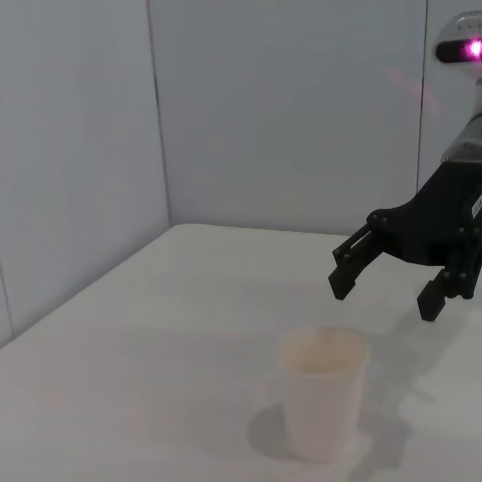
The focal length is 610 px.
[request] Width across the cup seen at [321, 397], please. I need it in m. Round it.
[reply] About 0.06 m, judging by the image.
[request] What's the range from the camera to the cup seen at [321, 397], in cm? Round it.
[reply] Its depth is about 43 cm.
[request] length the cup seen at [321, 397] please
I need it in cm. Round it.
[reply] Estimated 10 cm.
